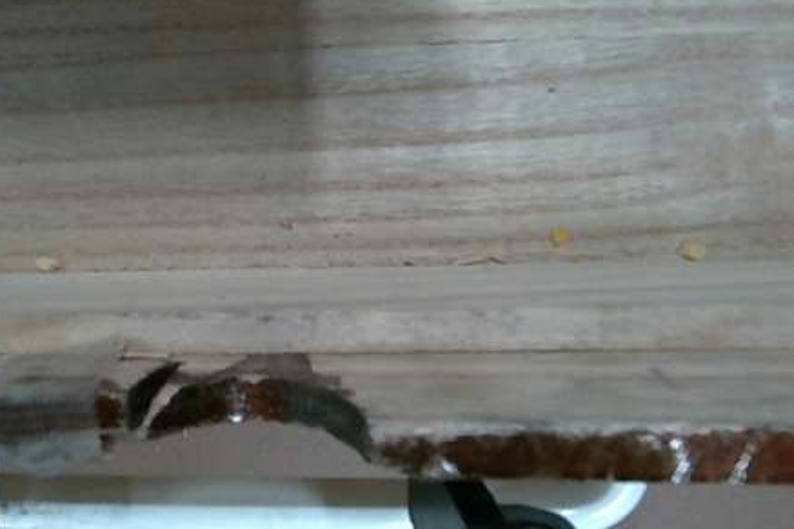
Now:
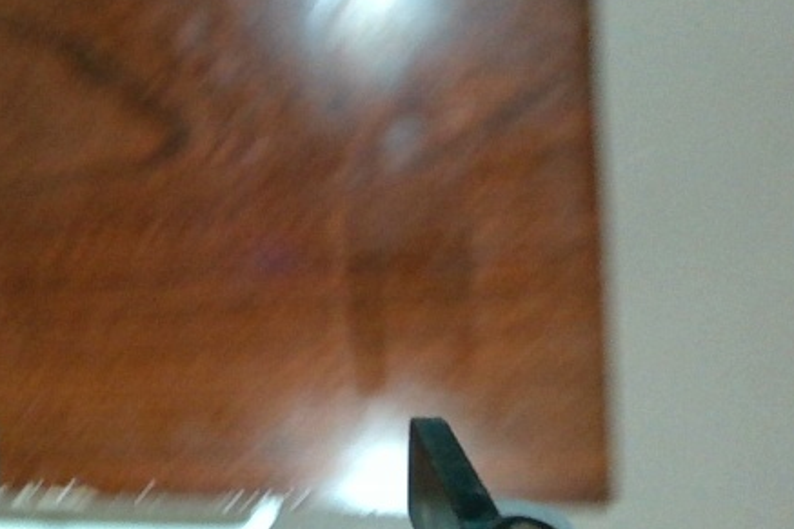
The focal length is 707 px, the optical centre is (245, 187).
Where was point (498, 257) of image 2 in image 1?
out of view
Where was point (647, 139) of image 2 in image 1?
out of view
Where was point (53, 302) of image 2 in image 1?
out of view
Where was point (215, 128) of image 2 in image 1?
out of view
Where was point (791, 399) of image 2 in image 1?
out of view
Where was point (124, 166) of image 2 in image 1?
out of view
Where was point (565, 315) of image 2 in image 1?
out of view
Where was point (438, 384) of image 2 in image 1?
out of view
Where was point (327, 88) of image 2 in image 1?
out of view
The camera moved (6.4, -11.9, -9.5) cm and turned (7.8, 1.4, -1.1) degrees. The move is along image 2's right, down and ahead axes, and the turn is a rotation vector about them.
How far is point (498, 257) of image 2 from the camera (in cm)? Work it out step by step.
Match in image 1: out of view, so can't triangulate
Depth ≈ 18.7 cm
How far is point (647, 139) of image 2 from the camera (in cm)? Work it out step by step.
Match in image 1: out of view, so can't triangulate
Depth ≈ 21.1 cm
